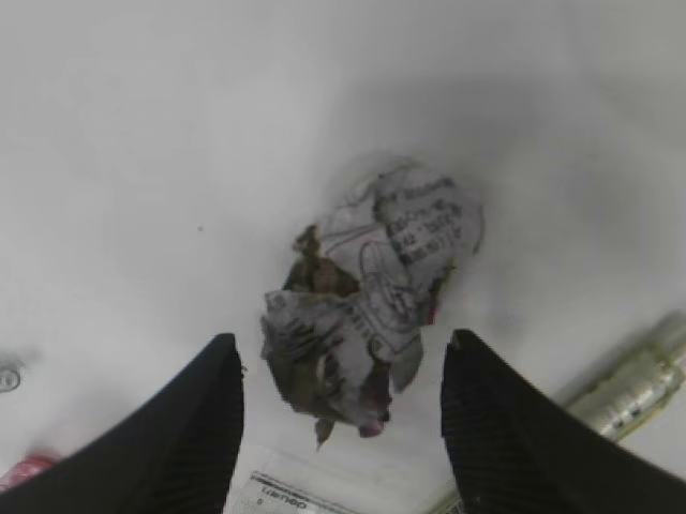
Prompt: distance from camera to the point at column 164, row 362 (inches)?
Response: 5.7

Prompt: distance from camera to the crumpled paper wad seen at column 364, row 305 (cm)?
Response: 11.0

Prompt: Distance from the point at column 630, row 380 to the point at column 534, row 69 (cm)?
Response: 7.4

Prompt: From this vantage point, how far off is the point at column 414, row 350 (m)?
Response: 0.112

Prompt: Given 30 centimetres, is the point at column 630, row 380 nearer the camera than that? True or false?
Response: True.

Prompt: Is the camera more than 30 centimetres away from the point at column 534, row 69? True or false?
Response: False.

